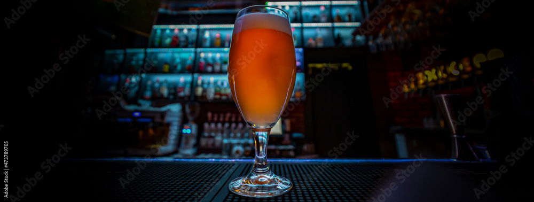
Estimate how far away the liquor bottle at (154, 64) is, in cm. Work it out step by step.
Edge pixels: (154, 53), (154, 72)
Real size ~ 32.3 cm
Size in pixels = 72 - 53 = 19 px
Focal length ~ 200 px
Depth = focal length * real size / size in pixels = 200 * 32.3 / 19 = 340.0 cm
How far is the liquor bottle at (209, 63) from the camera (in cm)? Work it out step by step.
Edge pixels: (209, 52), (209, 73)
Real size ~ 32.7 cm
Size in pixels = 73 - 52 = 21 px
Depth = focal length * real size / size in pixels = 200 * 32.7 / 21 = 311.4 cm
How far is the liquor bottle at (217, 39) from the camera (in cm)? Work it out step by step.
Edge pixels: (217, 31), (217, 47)
Real size ~ 26.6 cm
Size in pixels = 47 - 31 = 16 px
Depth = focal length * real size / size in pixels = 200 * 26.6 / 16 = 332.5 cm
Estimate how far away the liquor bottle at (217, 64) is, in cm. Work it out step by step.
Edge pixels: (218, 52), (217, 73)
Real size ~ 32.9 cm
Size in pixels = sqrt((218 - 217)**2 + (73 - 52)**2) = 21 px
Depth = focal length * real size / size in pixels = 200 * 32.9 / 21 = 313.3 cm
